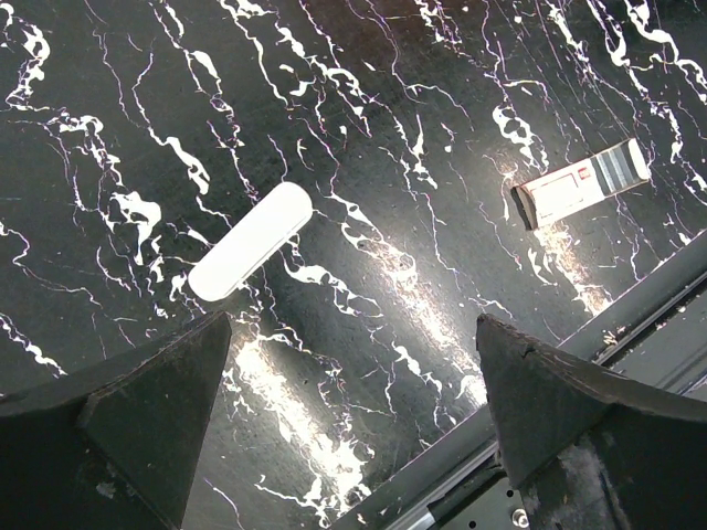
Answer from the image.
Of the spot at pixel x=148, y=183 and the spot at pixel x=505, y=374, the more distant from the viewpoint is the spot at pixel x=148, y=183.
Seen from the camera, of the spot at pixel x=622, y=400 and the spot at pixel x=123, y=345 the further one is the spot at pixel x=123, y=345.
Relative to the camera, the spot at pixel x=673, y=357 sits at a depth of 38.6 cm.
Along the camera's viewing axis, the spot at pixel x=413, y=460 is 35.4 cm out.
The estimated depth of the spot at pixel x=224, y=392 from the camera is 33.6 cm.
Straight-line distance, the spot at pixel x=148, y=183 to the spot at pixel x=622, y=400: 34.4 cm.
